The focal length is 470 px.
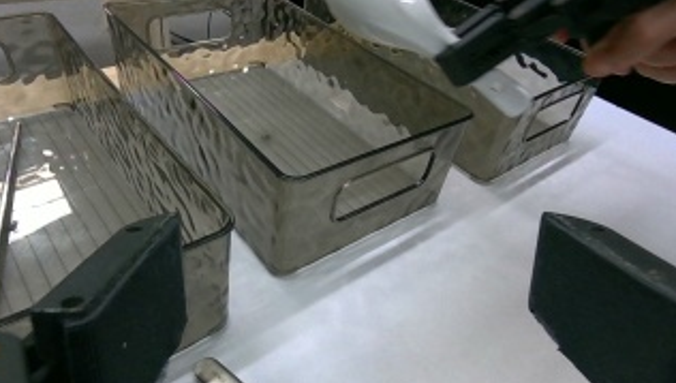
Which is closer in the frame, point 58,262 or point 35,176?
point 58,262

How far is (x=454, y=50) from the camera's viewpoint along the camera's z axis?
24.8cm

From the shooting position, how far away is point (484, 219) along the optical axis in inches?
13.74

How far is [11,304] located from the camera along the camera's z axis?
0.23 meters

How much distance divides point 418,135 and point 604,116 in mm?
347

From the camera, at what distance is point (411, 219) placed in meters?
0.34

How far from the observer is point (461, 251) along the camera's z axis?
0.32m

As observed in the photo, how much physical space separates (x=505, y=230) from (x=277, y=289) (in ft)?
0.58

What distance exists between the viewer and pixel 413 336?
0.26 meters

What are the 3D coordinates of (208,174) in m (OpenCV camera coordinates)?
(-0.086, -0.011, 0.307)

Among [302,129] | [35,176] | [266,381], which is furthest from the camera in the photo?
[302,129]

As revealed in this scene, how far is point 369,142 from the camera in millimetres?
400

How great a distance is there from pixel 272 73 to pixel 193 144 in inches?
7.55

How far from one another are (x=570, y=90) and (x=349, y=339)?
279 millimetres

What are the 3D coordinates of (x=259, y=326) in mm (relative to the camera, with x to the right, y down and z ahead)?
(-42, 73, 248)

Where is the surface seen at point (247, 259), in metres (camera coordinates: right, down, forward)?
(-0.056, 0.042, 0.282)

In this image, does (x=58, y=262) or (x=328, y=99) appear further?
(x=328, y=99)

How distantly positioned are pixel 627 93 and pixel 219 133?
0.86 m

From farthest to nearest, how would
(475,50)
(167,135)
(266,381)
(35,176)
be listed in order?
(167,135) → (35,176) → (475,50) → (266,381)

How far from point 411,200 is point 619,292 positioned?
0.814 ft

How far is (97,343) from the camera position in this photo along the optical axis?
0.201 feet

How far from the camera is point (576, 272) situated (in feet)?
0.28

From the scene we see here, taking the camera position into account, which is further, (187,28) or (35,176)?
(187,28)
